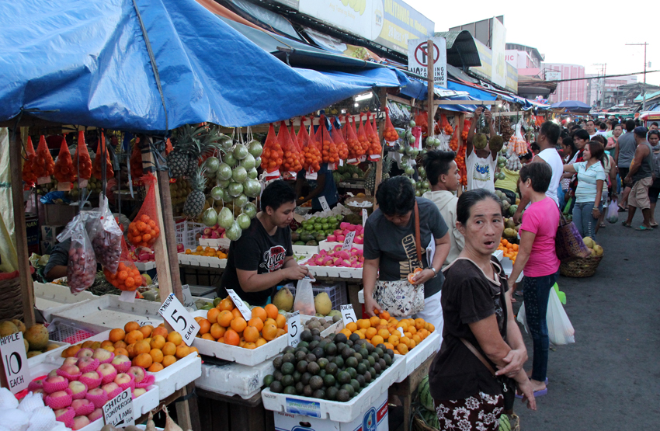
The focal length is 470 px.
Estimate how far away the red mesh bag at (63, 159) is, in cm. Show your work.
Edges: (63, 136), (74, 180)
Physical size ~ 37.1 cm
Apparent size = sqrt((74 - 63)**2 + (180 - 136)**2) = 45 px
Depth = focal length * physical size / apparent size = 470 * 37.1 / 45 = 387.5 cm
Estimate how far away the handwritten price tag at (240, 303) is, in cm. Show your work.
Edges: (229, 288), (250, 319)
Physical size ~ 23.1 cm
Apparent size = sqrt((250 - 229)**2 + (319 - 288)**2) = 37 px
Depth = focal length * physical size / apparent size = 470 * 23.1 / 37 = 293.4 cm
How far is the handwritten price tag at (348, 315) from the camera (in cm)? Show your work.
Edges: (345, 304), (350, 322)
Physical size ~ 13.6 cm
Apparent size = sqrt((350 - 345)**2 + (322 - 304)**2) = 19 px
Depth = focal length * physical size / apparent size = 470 * 13.6 / 19 = 336.4 cm
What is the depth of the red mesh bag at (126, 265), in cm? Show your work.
Edges: (121, 237), (144, 284)
Physical size ~ 29.7 cm
Apparent size = sqrt((144 - 121)**2 + (284 - 237)**2) = 52 px
Depth = focal length * physical size / apparent size = 470 * 29.7 / 52 = 268.4 cm
